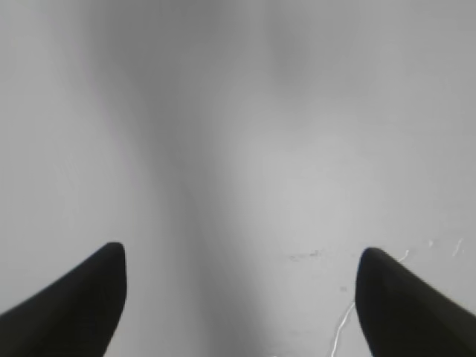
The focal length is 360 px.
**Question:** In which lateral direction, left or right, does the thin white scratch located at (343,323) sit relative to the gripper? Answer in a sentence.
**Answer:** Horizontally, the thin white scratch located at (343,323) is offset from the gripper to the right.

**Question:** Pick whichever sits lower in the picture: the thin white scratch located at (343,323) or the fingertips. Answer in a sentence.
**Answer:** In the picture, the thin white scratch located at (343,323) appears lower than the fingertips.

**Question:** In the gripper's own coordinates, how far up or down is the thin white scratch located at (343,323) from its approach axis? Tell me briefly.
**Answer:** Go 121 mm down.

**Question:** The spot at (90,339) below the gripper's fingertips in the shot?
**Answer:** Yes.

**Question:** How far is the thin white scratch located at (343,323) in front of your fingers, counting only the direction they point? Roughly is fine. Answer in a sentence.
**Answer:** The forward offset of the thin white scratch located at (343,323) from the gripper's fingertips along the approach axis is 99 mm.

